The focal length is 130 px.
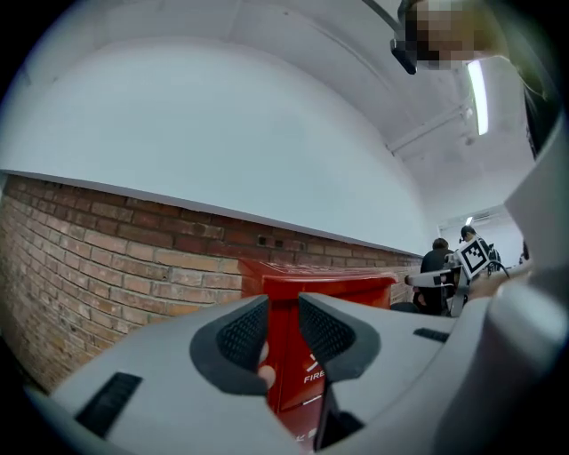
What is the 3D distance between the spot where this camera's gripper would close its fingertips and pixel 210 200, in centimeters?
34.6

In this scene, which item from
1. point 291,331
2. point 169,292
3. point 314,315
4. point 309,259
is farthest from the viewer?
point 309,259

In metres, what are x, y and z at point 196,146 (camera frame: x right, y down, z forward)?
(-0.282, -0.264, 0.348)

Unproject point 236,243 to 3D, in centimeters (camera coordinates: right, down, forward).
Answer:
(-18.2, 5.8, 48.6)

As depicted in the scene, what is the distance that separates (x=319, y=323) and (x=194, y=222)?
0.500m

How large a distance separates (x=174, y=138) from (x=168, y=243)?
352 mm

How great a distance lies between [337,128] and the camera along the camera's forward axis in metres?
0.764

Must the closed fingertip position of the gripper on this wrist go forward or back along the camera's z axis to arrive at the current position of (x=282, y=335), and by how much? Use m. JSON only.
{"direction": "forward", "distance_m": 0.024}

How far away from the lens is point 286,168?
0.492 m

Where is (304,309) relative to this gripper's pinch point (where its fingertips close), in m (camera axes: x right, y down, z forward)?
(0.008, 0.014, -0.010)

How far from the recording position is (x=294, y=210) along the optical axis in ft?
1.551

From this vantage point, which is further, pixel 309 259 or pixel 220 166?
pixel 309 259

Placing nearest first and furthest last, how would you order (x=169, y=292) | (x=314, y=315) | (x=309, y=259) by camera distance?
1. (x=314, y=315)
2. (x=169, y=292)
3. (x=309, y=259)

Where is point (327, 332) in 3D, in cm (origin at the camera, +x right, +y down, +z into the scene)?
(2.8, 6.9, 7.3)

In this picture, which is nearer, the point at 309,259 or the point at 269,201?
the point at 269,201

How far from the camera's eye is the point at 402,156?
168.5 centimetres

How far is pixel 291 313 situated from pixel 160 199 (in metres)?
0.444

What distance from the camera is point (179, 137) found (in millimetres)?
321

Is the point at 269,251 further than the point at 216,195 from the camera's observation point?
Yes

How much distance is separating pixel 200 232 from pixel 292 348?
1.485ft

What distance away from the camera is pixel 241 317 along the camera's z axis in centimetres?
7.5

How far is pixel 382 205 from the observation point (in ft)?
2.793

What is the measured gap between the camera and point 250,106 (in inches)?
18.48

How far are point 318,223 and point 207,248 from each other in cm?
42.4

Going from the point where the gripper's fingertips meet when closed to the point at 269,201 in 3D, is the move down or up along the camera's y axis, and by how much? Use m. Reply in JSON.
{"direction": "up", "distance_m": 0.141}

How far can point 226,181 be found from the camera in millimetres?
377

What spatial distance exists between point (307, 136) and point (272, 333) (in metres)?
0.753
